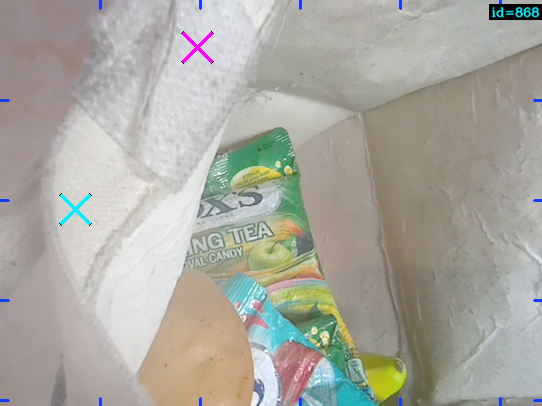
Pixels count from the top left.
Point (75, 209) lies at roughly nine centimetres from the camera.
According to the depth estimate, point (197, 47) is ten centimetres from the camera.
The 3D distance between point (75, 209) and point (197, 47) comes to four centimetres.
